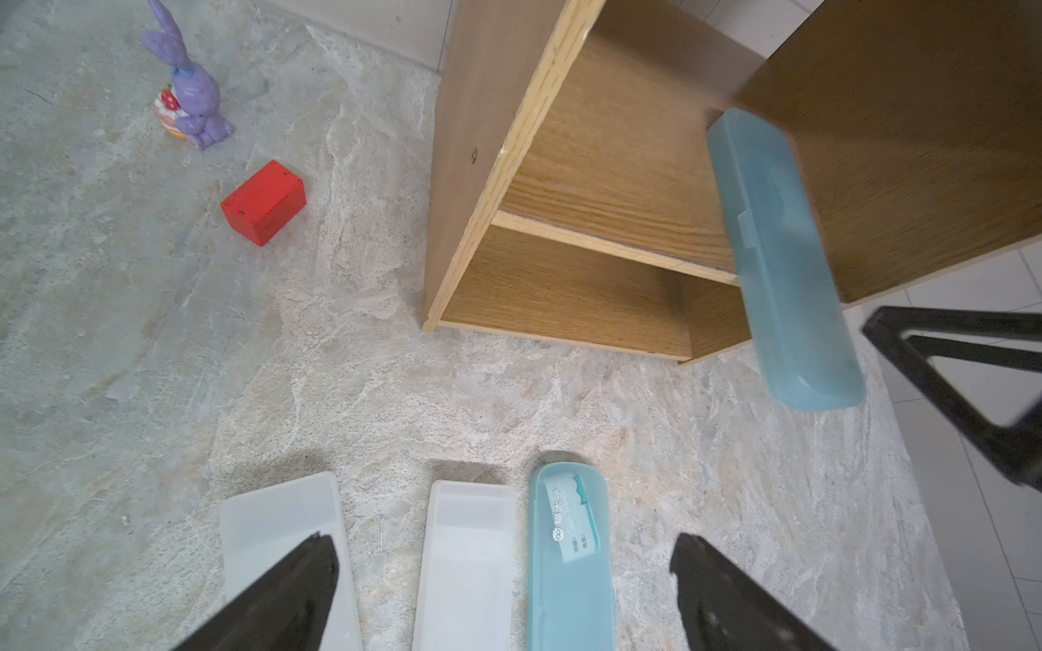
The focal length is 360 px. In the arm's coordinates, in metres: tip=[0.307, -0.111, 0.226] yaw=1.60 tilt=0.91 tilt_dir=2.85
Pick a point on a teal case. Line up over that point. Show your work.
Teal case: at (570, 554)
Going straight down, the gripper lands at: (401, 511)
Offset right in the image: about 0.138 m
Offset up in the image: about -0.032 m
Image right, in the arm's axes = (cos(yaw), sin(yaw)) = (cos(1.60), sin(1.60)) = (-0.029, 1.000)
Image up, in the arm's axes = (-sin(yaw), cos(yaw)) = (-1.000, -0.029)
Move = offset right * image right + offset up * image up = 0.138 * (-0.029, 1.000) + (-0.032) * (-1.000, -0.029) = (0.028, 0.139) m
New position = tip + move = (0.307, -0.111) + (0.028, 0.139) = (0.335, 0.028) m
Distance to move = sqrt(0.028^2 + 0.139^2) = 0.142 m
Lined up to begin with (within 0.02 m)? 0.142 >= 0.02, so no
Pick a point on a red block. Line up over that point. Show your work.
Red block: at (265, 202)
Going straight down, the gripper lands at: (401, 511)
Offset right in the image: about -0.129 m
Offset up in the image: about 0.211 m
Image right, in the arm's axes = (cos(yaw), sin(yaw)) = (cos(1.60), sin(1.60)) = (-0.029, 1.000)
Image up, in the arm's axes = (-sin(yaw), cos(yaw)) = (-1.000, -0.029)
Move = offset right * image right + offset up * image up = -0.129 * (-0.029, 1.000) + 0.211 * (-1.000, -0.029) = (-0.207, -0.135) m
New position = tip + move = (0.307, -0.111) + (-0.207, -0.135) = (0.100, -0.246) m
Distance to move = sqrt((-0.207)^2 + (-0.135)^2) = 0.247 m
Lined up to begin with (within 0.02 m)? 0.247 >= 0.02, so no
